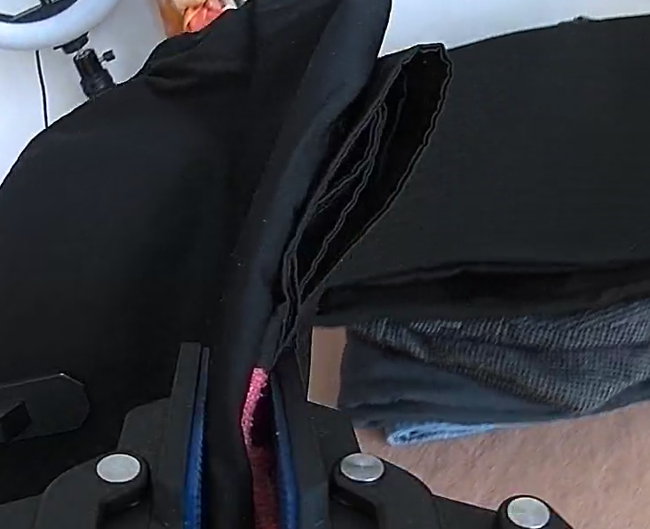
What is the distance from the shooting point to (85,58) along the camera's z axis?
447 mm

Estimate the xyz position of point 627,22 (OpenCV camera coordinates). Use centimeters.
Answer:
(20.9, -15.2, 30.0)

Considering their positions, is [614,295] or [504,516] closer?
[504,516]

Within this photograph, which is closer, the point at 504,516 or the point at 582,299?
the point at 504,516

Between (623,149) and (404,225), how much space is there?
122 millimetres

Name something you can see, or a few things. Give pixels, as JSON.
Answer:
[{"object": "pants", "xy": [136, 196]}]

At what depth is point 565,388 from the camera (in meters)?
0.25

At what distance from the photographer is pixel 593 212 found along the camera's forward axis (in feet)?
0.76

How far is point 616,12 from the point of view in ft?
1.37

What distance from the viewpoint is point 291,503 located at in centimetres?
7.5

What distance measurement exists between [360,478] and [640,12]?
20.32 inches

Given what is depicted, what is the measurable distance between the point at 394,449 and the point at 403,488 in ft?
0.84

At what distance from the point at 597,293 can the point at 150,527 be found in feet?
0.69

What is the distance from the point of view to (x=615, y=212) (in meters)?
0.23

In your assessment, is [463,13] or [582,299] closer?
[582,299]

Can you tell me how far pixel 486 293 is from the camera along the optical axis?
0.24 metres

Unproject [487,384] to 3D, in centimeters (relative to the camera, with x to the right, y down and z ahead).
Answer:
(8.6, 6.2, 27.4)

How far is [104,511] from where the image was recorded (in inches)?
2.62
